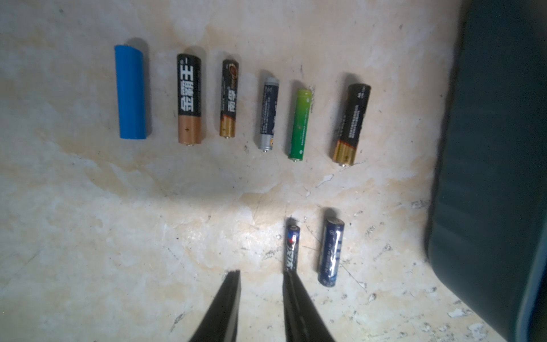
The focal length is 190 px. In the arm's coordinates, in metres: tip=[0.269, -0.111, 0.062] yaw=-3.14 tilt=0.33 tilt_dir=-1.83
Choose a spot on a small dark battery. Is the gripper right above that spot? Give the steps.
Small dark battery: at (293, 229)
Spot straight below the gripper: (261, 232)
Error right in the picture ≈ 0.022 m
Error up in the picture ≈ 0.004 m
Picture right, in the arm's axes = (cos(yaw), sin(yaw)) = (cos(-3.14), sin(-3.14)) = (-1.000, -0.002)
Picture up, in the arm's axes = (-sin(yaw), cos(yaw)) = (0.002, -1.000)
Move = error right · picture right + error up · picture up = 0.022 · (-1.000, -0.002) + 0.004 · (0.002, -1.000) = (-0.022, -0.004) m
Target = tip + move = (0.269, -0.111) + (-0.022, -0.004) = (0.247, -0.115) m
Distance to move = √((-0.022)² + (-0.004)²) = 0.022 m
Lined up (within 0.02 m)? 0.022 ≥ 0.02, so no
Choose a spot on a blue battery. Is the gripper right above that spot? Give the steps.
Blue battery: at (130, 75)
Spot straight below the gripper: (261, 232)
Error right in the picture ≈ -0.076 m
Error up in the picture ≈ 0.099 m
Picture right, in the arm's axes = (cos(yaw), sin(yaw)) = (cos(-3.14), sin(-3.14)) = (-1.000, -0.002)
Picture up, in the arm's axes = (-sin(yaw), cos(yaw)) = (0.002, -1.000)
Move = error right · picture right + error up · picture up = -0.076 · (-1.000, -0.002) + 0.099 · (0.002, -1.000) = (0.076, -0.099) m
Target = tip + move = (0.269, -0.111) + (0.076, -0.099) = (0.345, -0.210) m
Distance to move = √(0.076² + (-0.099)²) = 0.125 m
Lined up (within 0.02 m)? 0.125 ≥ 0.02, so no
